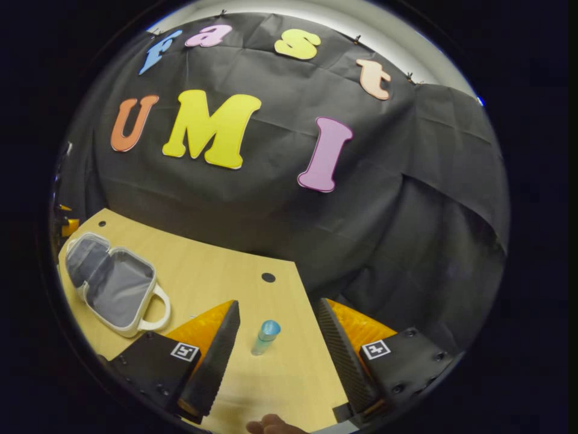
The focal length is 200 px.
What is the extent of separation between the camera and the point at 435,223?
0.67 metres

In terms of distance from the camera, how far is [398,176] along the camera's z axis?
802 millimetres

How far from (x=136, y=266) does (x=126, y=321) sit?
19.9cm

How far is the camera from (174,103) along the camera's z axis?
1.810ft

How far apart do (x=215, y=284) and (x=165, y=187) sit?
0.47 metres

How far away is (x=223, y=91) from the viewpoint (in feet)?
1.88

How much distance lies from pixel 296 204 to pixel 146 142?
669 millimetres

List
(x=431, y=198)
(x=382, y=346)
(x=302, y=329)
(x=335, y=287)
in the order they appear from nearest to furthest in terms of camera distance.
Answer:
(x=382, y=346) → (x=302, y=329) → (x=431, y=198) → (x=335, y=287)

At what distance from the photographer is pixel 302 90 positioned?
2.015ft

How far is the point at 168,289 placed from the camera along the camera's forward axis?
1.494ft

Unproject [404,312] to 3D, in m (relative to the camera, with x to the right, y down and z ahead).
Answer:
(0.526, 0.455, 0.668)

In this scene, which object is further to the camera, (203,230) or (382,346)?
(203,230)

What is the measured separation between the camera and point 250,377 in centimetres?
28.4

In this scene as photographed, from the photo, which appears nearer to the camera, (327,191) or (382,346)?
(382,346)

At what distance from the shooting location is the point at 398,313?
688 millimetres

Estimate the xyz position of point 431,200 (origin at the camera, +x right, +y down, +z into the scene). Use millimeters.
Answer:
(618, -99, 694)

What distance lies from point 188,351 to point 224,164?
699 mm
